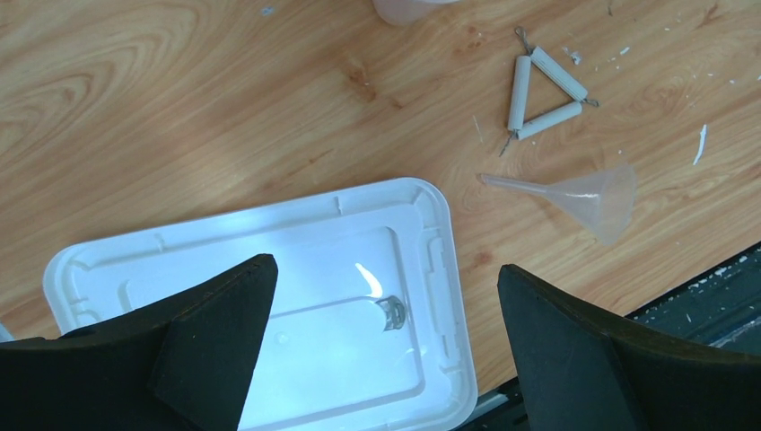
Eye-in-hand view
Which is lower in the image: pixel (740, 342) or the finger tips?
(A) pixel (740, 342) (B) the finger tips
(A)
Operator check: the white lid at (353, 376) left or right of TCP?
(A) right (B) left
(B)
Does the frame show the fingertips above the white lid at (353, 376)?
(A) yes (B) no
(A)
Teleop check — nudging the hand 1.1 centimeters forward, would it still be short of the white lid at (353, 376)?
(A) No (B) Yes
(B)
